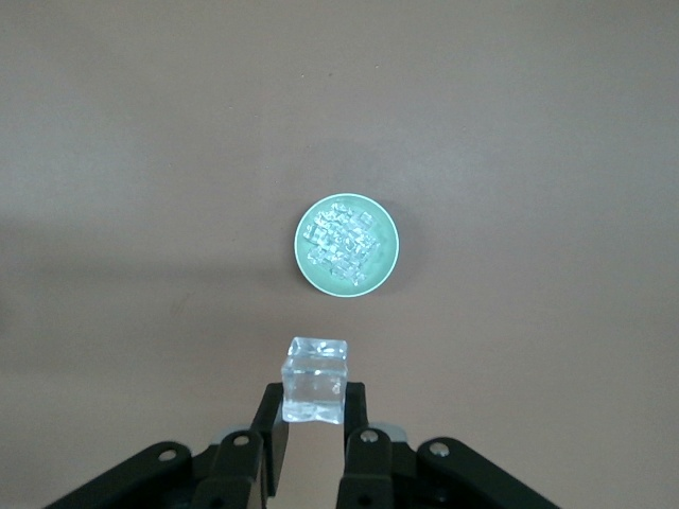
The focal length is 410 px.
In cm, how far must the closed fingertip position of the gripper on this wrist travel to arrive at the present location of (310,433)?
49.8

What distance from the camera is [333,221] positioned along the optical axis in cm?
55.3

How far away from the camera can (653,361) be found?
596 millimetres

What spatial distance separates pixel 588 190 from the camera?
0.568 meters

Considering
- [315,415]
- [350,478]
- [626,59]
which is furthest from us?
[626,59]

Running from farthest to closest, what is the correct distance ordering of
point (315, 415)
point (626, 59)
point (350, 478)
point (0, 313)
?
point (0, 313) > point (626, 59) > point (315, 415) > point (350, 478)

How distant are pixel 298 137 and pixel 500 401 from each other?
0.482 metres

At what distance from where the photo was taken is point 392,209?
0.575 meters

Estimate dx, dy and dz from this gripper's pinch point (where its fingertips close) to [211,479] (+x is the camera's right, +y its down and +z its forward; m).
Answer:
(-0.019, -0.008, -0.070)

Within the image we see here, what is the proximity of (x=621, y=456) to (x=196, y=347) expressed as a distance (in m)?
0.657

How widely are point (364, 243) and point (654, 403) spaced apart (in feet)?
1.624

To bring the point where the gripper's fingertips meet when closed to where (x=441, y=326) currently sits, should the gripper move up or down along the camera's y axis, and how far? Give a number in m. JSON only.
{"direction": "down", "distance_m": 0.041}

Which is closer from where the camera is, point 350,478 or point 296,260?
point 350,478

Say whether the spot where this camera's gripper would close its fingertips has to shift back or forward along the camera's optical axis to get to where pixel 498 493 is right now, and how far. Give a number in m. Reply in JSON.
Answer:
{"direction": "back", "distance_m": 0.072}

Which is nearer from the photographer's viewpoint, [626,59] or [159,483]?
[159,483]

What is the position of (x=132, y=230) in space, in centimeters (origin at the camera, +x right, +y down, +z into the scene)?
(-30.0, -3.7, 58.3)

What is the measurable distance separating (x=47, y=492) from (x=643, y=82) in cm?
105.8

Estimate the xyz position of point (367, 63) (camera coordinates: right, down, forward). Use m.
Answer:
(0.035, -0.261, 0.552)

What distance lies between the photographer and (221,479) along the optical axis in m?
0.094

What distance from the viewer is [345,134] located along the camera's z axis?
1.849ft

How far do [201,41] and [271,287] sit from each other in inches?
13.77

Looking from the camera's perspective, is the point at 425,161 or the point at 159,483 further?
the point at 425,161

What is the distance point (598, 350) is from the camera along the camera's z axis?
59.5cm

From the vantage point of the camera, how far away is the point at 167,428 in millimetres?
618

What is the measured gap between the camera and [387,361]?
1.971ft

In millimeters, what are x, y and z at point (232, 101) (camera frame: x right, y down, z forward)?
(-150, -212, 560)

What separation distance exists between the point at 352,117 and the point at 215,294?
1.037ft
